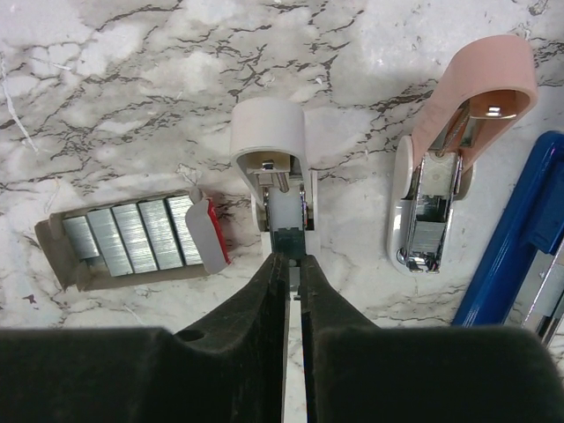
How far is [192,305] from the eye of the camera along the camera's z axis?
0.664ft

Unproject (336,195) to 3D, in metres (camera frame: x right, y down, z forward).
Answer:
(0.025, -0.008, 0.177)

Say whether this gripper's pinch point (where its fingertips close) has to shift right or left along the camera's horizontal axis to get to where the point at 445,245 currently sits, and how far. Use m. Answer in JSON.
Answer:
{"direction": "right", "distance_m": 0.072}

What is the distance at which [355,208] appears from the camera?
0.584 ft

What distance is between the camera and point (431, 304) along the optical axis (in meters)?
0.189

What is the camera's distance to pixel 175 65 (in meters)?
0.167

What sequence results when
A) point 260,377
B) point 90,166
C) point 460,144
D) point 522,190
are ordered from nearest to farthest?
point 260,377, point 460,144, point 522,190, point 90,166

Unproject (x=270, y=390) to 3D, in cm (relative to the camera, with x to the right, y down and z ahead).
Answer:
(-0.3, 4.4, 9.3)

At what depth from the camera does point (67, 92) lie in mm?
175

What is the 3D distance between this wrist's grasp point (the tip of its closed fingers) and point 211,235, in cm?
4.4

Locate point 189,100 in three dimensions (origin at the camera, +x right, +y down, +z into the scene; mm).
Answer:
(-40, -49, 171)

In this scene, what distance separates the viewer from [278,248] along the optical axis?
0.167 m

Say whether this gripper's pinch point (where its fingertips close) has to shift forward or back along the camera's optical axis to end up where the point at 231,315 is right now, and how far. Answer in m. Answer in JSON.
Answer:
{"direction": "back", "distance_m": 0.062}

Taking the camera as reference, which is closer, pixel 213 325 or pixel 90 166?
pixel 213 325

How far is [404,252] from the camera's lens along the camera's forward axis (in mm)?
170

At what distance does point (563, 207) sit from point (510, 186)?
0.027 metres

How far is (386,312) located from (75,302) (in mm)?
164

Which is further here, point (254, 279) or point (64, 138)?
point (64, 138)

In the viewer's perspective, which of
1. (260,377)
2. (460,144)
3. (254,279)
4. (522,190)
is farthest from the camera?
(522,190)

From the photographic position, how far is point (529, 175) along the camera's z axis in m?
0.161

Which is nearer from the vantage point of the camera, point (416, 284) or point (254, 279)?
point (254, 279)

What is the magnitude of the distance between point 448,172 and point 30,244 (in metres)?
0.203

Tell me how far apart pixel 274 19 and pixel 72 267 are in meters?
0.147

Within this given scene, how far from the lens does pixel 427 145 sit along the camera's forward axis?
0.131 metres

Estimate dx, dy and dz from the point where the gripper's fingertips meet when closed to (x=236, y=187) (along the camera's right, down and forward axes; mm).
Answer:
(-26, -31, 31)

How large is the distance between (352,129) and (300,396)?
0.490 feet

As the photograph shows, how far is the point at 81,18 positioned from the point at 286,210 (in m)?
0.118
